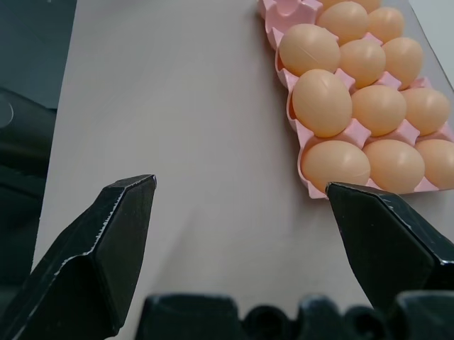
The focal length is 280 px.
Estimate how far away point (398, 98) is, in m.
0.20
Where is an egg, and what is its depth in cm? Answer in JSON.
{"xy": [320, 95], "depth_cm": 19.2}
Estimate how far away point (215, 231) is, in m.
0.18
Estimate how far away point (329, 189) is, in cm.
10.2
